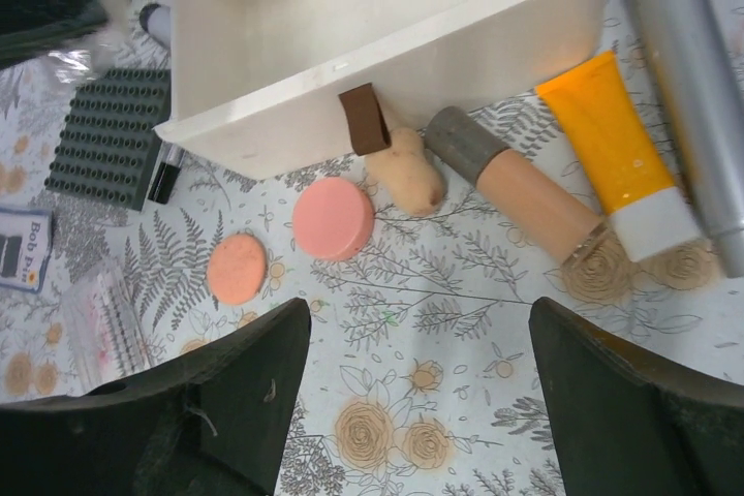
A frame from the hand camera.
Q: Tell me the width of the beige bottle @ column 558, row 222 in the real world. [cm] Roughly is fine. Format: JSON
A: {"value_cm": 3}
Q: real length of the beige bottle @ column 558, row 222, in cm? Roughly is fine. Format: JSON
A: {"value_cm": 12}
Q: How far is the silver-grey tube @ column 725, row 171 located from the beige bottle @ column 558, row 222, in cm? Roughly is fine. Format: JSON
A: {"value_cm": 8}
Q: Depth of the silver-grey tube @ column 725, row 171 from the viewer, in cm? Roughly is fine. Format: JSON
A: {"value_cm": 20}
